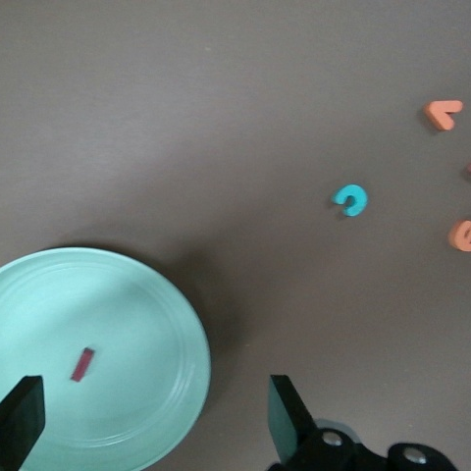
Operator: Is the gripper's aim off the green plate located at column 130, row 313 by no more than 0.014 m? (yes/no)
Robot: No
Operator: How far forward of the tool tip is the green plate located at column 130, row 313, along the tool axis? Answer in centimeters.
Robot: 13.3
